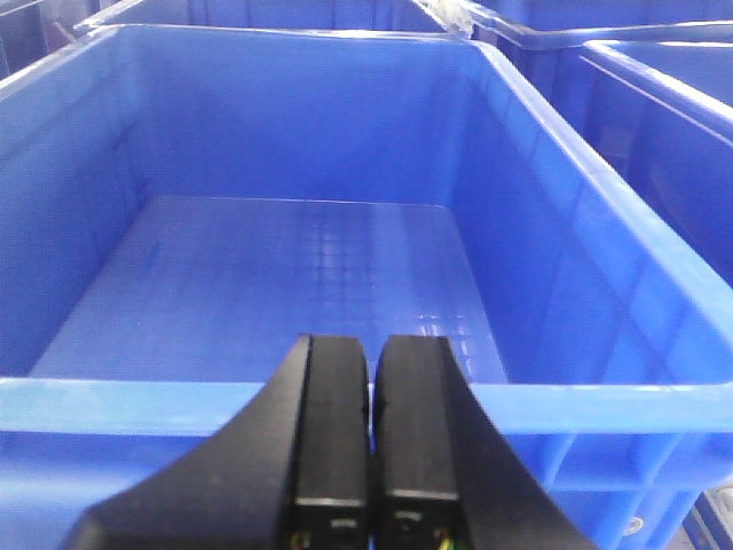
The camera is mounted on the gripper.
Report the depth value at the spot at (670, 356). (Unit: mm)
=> 197 mm.
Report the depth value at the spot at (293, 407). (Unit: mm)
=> 89 mm.
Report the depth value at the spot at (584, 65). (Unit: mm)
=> 543 mm.
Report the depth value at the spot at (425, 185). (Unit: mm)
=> 552 mm.
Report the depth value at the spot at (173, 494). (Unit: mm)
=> 65 mm.
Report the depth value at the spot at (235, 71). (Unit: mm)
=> 497 mm.
